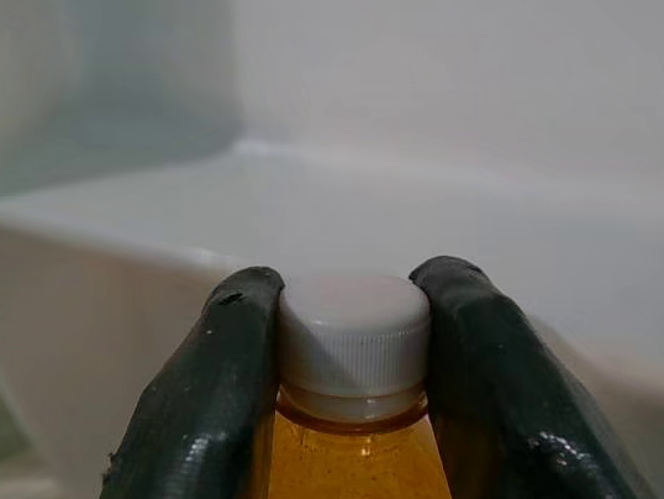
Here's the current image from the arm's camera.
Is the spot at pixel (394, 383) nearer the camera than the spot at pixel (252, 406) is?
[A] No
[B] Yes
[A]
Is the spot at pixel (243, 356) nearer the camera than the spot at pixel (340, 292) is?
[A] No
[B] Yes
[B]
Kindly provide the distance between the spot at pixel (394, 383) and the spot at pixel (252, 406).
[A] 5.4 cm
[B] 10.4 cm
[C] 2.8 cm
[C]
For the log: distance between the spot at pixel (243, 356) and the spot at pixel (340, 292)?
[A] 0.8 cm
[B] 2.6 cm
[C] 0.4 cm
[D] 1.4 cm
[B]
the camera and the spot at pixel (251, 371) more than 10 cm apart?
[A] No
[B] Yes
[A]
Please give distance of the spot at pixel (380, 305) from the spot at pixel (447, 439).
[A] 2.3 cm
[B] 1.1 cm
[A]
